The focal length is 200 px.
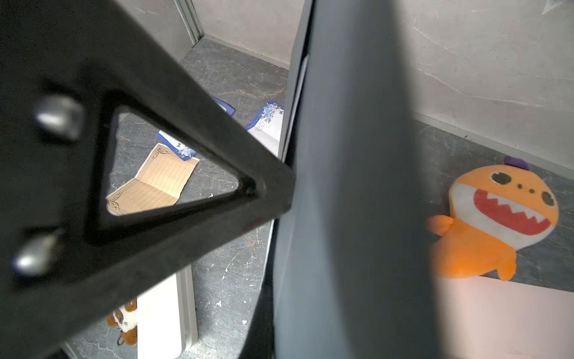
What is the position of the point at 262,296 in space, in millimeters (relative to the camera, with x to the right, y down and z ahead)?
(-6, 45, 84)

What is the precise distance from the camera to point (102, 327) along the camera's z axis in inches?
13.83

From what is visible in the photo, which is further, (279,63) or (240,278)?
(279,63)

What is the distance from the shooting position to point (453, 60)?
0.355 metres

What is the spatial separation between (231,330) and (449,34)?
58.3 centimetres

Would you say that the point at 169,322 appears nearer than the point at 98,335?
Yes

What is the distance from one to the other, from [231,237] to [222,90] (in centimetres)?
54.2

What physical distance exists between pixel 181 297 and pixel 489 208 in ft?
1.602

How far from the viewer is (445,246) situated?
0.312m

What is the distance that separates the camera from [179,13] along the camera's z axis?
0.600 meters

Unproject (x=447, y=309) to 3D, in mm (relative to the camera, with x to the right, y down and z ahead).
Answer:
(269, 188, 314)

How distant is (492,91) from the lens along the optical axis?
36.0cm

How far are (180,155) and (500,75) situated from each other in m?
0.623

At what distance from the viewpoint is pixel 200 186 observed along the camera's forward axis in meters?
0.438

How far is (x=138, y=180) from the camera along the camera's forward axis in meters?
0.455

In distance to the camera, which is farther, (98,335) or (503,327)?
(98,335)

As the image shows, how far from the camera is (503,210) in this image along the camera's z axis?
280mm

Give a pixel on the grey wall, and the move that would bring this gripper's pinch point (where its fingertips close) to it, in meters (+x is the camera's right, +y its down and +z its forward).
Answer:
(457, 78), offset (0.336, -0.226, 0.277)
